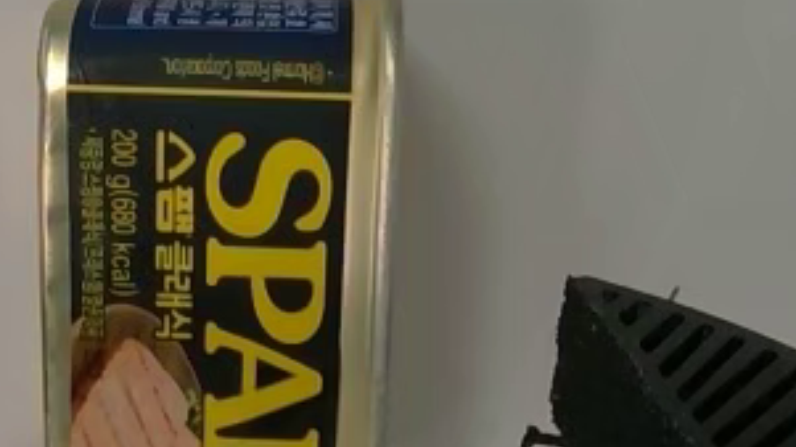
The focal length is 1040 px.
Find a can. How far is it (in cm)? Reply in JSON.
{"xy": [276, 141], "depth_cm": 14.7}
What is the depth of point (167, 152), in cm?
14.8
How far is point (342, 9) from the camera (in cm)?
15.1
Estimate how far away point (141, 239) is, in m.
0.150
